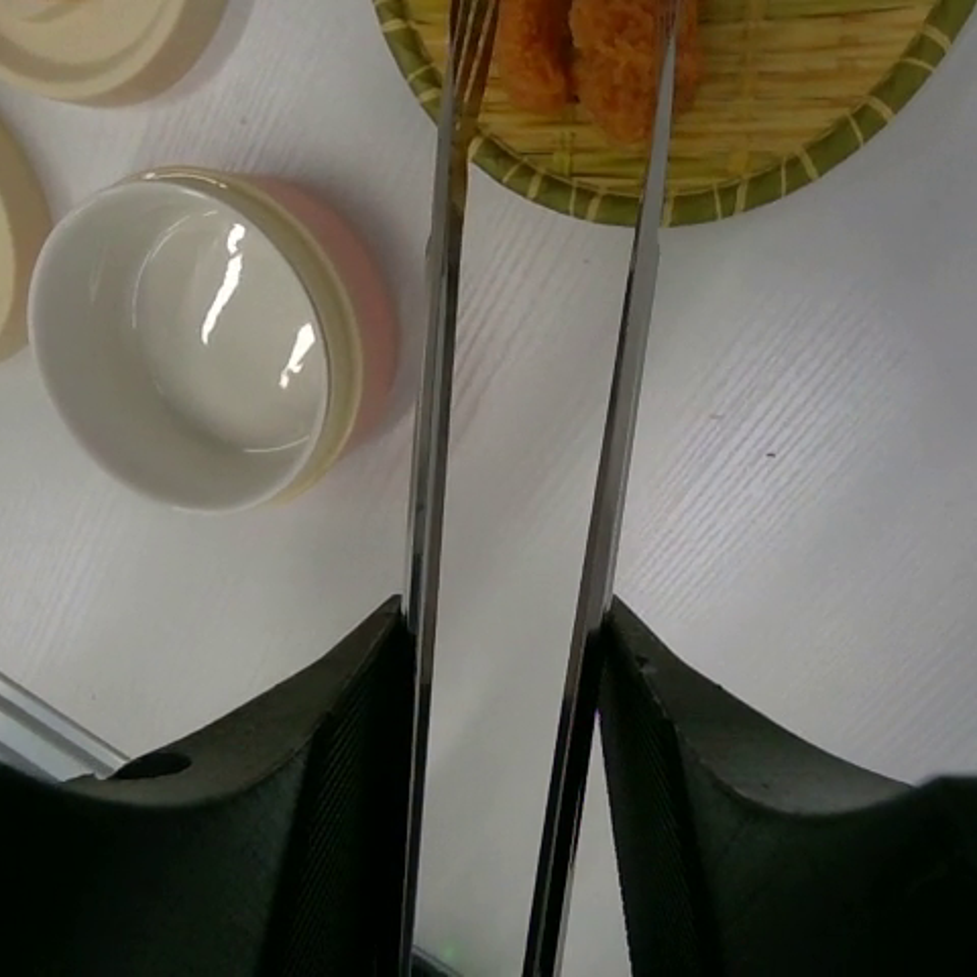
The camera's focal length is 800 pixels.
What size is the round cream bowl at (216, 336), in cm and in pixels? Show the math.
True span ≈ 10.8 cm
Edge pixels: (135, 177), (293, 494)
Span in pixels = sqrt((293 - 135)^2 + (494 - 177)^2) = 354 px
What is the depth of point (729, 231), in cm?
26.1
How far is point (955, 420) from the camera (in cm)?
26.8
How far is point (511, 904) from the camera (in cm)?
38.9
